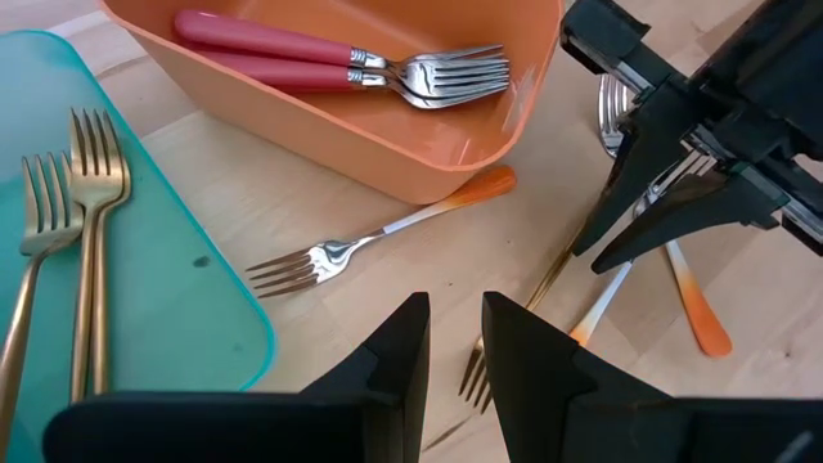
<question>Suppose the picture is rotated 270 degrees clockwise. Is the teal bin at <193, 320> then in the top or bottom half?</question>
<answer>Bottom</answer>
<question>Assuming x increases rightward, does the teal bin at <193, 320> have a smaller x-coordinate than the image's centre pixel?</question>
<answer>Yes</answer>
